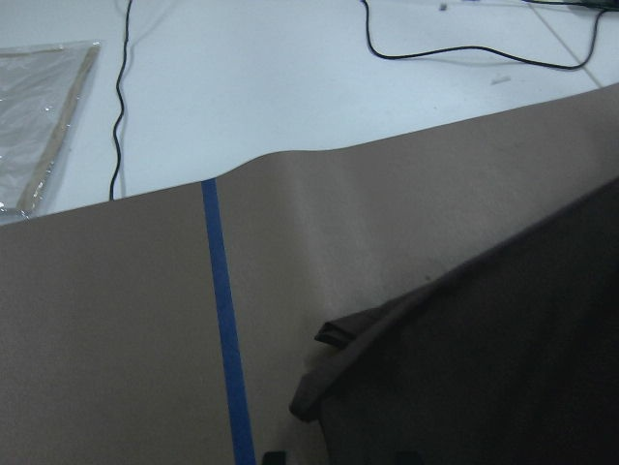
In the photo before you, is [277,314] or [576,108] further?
[576,108]

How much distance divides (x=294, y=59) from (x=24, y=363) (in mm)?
434

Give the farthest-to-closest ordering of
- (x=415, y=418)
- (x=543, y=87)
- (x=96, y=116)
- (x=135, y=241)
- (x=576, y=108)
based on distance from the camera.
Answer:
(x=96, y=116) > (x=543, y=87) > (x=576, y=108) > (x=135, y=241) > (x=415, y=418)

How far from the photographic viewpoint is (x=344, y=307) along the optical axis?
262mm

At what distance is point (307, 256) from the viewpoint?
28.2 centimetres

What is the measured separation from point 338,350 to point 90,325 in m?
0.150

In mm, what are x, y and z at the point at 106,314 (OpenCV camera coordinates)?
(-123, 48, 273)

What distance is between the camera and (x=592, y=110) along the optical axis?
0.322m

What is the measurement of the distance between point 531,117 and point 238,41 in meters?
0.393

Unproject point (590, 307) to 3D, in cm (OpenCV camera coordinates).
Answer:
(15.4, 4.0, 24.7)

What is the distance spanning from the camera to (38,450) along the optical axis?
235 millimetres

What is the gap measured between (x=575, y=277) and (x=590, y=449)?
0.090 metres

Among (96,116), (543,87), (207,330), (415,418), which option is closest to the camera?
(415,418)

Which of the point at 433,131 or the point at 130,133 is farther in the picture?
the point at 130,133

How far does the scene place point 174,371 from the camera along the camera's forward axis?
0.251 m

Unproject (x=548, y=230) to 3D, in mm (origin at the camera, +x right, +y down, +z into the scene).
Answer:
(144, -3, 271)

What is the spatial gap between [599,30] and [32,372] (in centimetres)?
65.4

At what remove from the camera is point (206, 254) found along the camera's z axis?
0.289m

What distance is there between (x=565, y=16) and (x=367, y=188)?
433mm

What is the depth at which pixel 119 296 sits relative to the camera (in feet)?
0.914

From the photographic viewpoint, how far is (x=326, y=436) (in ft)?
0.723

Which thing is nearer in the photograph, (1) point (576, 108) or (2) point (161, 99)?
(1) point (576, 108)

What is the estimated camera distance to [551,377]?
0.232 meters
